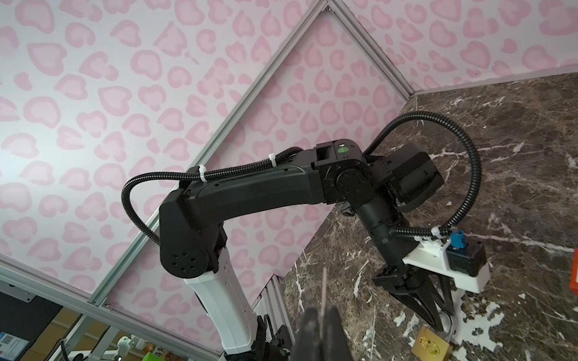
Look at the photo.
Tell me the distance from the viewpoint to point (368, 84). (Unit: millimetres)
Estimated at 849 millimetres.
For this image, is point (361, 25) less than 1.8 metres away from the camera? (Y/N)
Y
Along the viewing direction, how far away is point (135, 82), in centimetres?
Around 72.3 centimetres.
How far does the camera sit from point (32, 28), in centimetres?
Estimated at 66.4 centimetres.
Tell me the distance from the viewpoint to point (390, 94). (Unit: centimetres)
It's roughly 86.9 centimetres from the lens.
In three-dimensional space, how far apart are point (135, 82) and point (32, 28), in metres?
My estimate is 0.217 metres.
